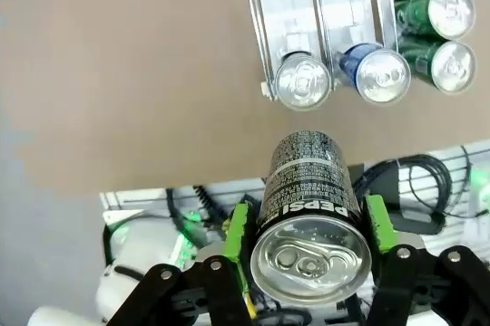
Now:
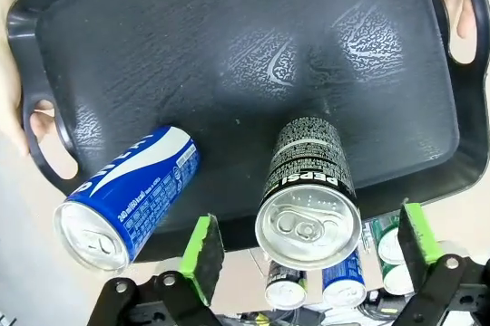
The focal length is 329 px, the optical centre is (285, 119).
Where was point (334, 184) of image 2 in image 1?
moved
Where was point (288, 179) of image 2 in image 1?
moved
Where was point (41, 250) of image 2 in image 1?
out of view
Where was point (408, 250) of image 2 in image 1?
on the gripper
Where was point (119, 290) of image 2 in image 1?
on the gripper
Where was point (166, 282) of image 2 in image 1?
on the gripper
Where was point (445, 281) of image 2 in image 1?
on the gripper
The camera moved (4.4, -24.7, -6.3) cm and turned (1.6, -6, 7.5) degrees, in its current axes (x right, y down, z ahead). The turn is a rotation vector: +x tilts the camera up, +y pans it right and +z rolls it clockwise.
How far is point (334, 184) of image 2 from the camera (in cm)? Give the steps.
Match in image 1: it moved, so can't triangulate
Estimated depth ≈ 15.9 cm
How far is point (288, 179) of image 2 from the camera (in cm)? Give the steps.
Match in image 1: it moved, so can't triangulate
Estimated depth ≈ 16.2 cm
